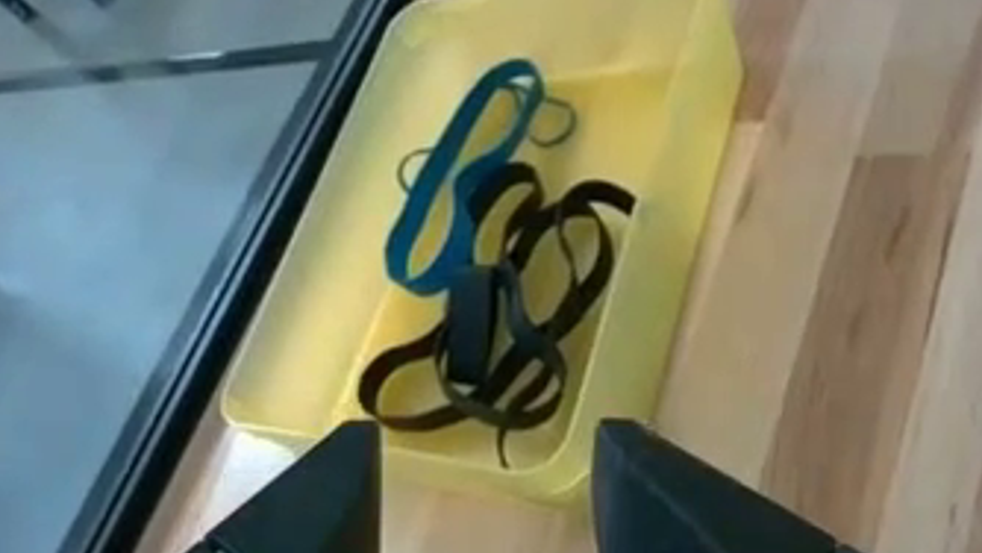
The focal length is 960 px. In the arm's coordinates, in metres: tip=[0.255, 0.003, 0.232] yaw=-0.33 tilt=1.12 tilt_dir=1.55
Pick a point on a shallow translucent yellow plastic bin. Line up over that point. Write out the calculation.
Shallow translucent yellow plastic bin: at (618, 22)
Where the gripper would land: below the picture
Gap right in the picture ≈ -0.025 m
Gap up in the picture ≈ 0.356 m
Picture right, in the arm's axes = (cos(yaw), sin(yaw)) = (cos(-0.33), sin(-0.33)) = (0.946, -0.324)
Picture up, in the arm's axes = (-sin(yaw), cos(yaw)) = (0.324, 0.946)
Move = gap right × picture right + gap up × picture up = -0.025 × (0.946, -0.324) + 0.356 × (0.324, 0.946) = (0.092, 0.345) m
Goal = tip + move = (0.255, 0.003) + (0.092, 0.345) = (0.347, 0.348) m
Length of the move = √(0.092² + 0.345²) = 0.357 m
Lined up already (within 0.02 m)? 0.357 ≥ 0.02, so no
